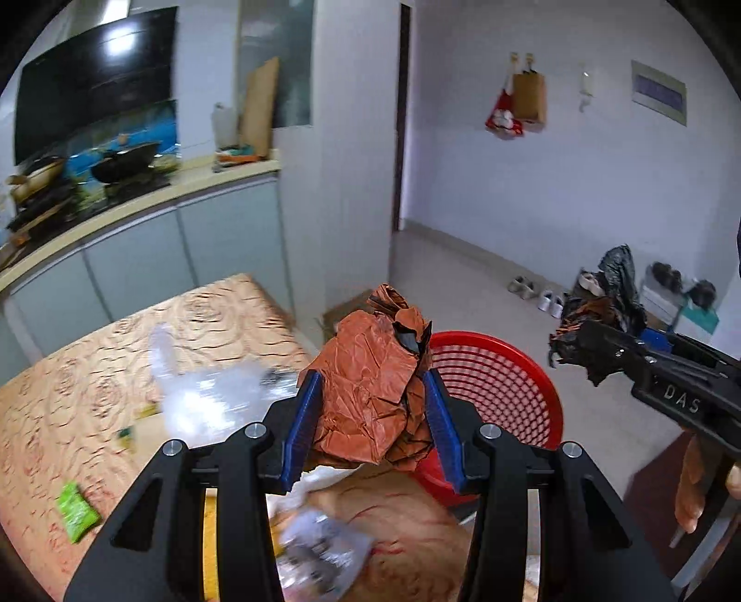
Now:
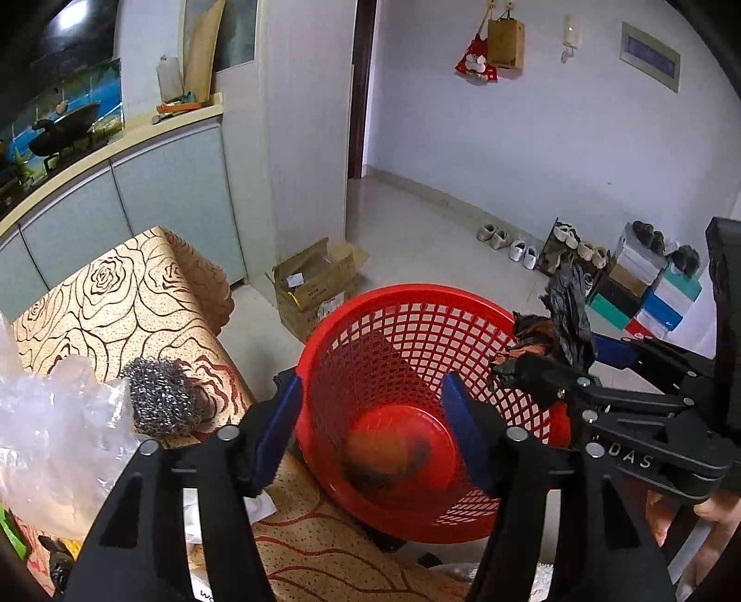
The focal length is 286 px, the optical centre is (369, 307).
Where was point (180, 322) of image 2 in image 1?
[286, 349]
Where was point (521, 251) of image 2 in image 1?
[549, 301]
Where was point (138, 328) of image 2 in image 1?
[247, 351]
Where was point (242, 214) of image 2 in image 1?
[294, 263]
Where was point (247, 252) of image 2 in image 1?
[296, 298]
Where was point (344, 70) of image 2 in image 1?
[388, 137]
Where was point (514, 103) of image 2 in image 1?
[539, 157]
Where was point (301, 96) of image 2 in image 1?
[352, 160]
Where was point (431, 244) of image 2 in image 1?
[464, 296]
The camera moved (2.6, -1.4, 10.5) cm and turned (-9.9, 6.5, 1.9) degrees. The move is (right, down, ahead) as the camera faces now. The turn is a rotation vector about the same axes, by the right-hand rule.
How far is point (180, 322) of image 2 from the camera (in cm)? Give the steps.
In image 1: (286, 349)
Lens distortion: too large to triangulate
Depth ≈ 19.4 cm
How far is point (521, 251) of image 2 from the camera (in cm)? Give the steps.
In image 1: (549, 301)
Lens distortion: too large to triangulate
Depth ≈ 147.1 cm
